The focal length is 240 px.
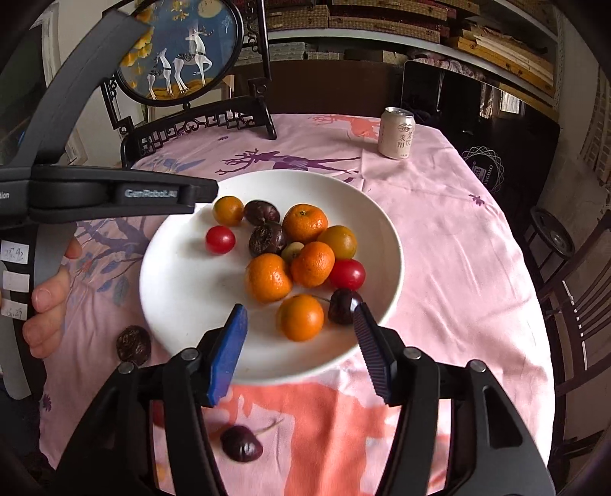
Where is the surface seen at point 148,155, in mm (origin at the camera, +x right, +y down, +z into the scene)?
(-392, -238, 472)

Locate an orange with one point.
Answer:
(300, 317)

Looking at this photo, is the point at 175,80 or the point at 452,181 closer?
the point at 452,181

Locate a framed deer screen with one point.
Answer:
[179, 50]

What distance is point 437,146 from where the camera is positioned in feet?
1.401

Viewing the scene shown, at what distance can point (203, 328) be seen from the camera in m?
0.185

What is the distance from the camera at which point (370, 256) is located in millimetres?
219

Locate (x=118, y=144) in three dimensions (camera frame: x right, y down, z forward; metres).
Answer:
(-1.144, -0.650, 1.020)

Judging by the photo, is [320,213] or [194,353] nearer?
[194,353]

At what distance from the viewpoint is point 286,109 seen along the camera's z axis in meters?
1.041

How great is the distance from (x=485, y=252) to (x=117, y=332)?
0.432 metres

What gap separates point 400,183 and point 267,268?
240 mm

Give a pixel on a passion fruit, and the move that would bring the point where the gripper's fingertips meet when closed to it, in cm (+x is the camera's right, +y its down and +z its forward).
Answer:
(133,345), offset (-15.2, 5.0, 2.8)

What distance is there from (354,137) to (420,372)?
48.5 cm

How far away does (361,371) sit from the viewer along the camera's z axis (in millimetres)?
161

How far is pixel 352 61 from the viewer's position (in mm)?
805

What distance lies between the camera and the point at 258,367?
15.2 cm

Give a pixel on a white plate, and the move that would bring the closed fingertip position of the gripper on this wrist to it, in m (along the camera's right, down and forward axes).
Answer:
[183,298], offset (-0.117, 0.011, 0.076)

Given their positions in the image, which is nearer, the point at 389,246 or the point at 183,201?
the point at 183,201

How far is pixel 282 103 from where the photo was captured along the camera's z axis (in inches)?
40.33

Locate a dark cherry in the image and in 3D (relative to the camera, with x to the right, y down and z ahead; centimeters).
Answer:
[344,306], at (3.2, 4.3, 17.0)

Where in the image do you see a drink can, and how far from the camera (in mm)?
[396, 132], 350 mm

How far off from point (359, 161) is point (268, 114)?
0.785ft
